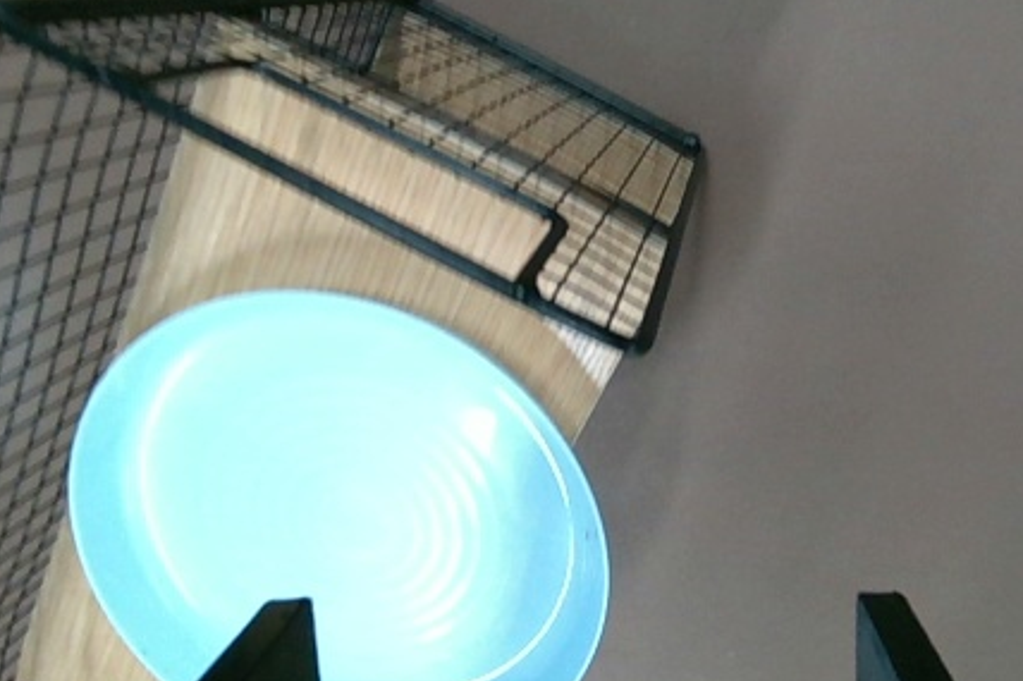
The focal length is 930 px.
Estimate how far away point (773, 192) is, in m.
0.428
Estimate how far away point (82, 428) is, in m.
0.295
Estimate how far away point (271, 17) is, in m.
0.291
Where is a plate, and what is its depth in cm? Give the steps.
Position in the image: (333, 524)
Edges: (94, 395), (589, 661)
Size in pixels = √((589 - 94)² + (661 - 395)²) = 562 px
True size ≈ 18.2 cm
Distance = focal length × true size / size in pixels = 930 × 18.2 / 562 = 30.1 cm
